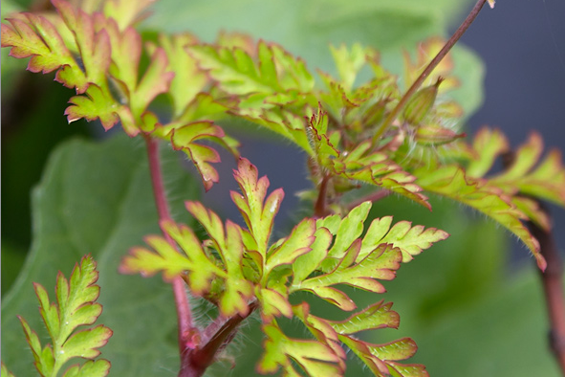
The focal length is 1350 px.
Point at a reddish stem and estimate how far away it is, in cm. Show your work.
Pixel: (167, 218)
Edges: (148, 134), (188, 344)
Size in pixels = sqrt((188 - 148)**2 + (344 - 134)**2) = 214 px
True size ~ 2.3 cm
Depth = focal length * true size / size in pixels = 1350 * 2.3 / 214 = 14.5 cm
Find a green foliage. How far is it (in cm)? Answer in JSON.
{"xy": [291, 274], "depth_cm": 14.2}
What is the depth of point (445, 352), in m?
0.225
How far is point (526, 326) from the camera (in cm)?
22.1
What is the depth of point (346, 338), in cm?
13.5
